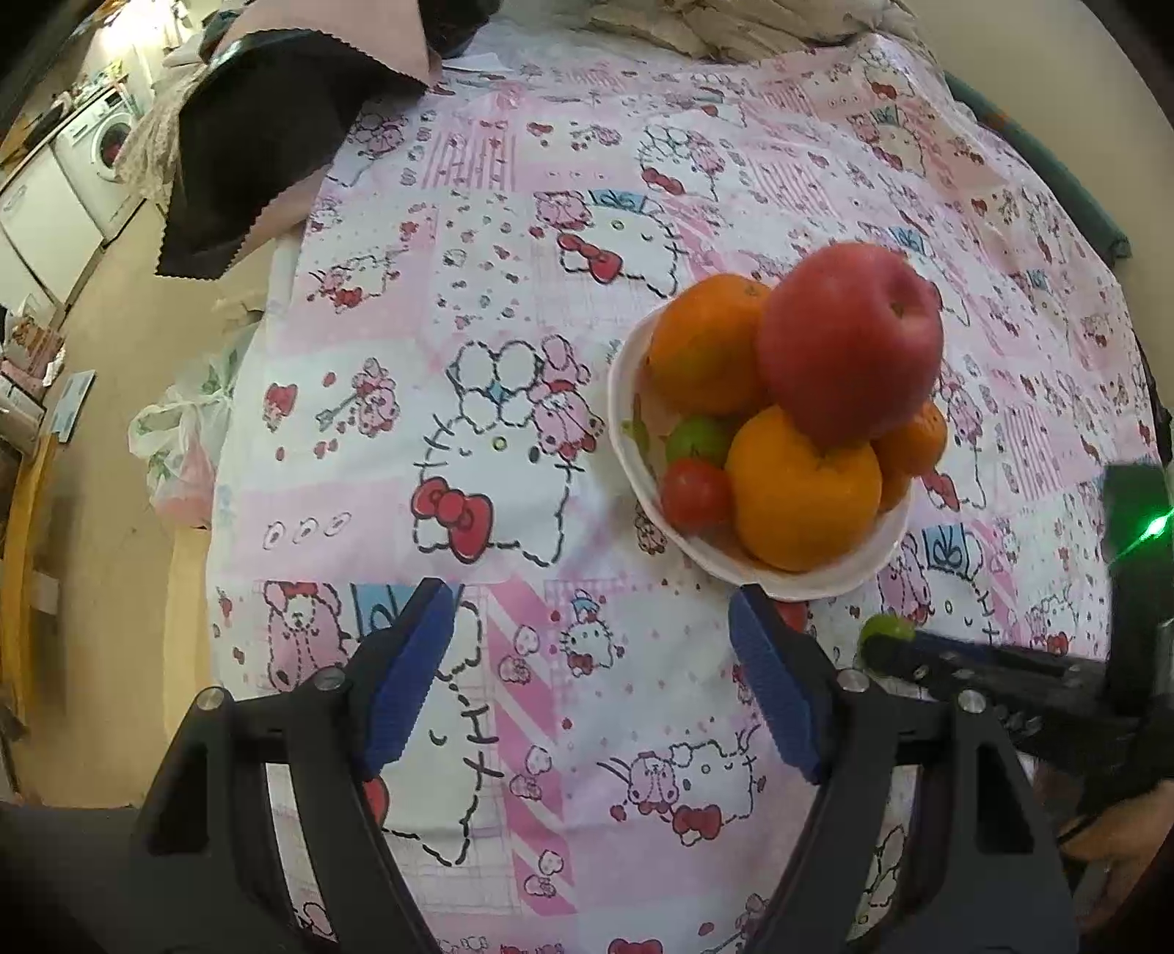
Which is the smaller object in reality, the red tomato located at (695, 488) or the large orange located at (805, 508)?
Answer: The red tomato.
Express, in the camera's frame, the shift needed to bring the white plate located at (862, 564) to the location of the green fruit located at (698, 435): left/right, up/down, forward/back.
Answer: Left by 3.6 inches; up by 2.7 inches; forward by 0.6 inches.
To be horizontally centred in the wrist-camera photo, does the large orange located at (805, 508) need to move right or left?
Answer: Left.
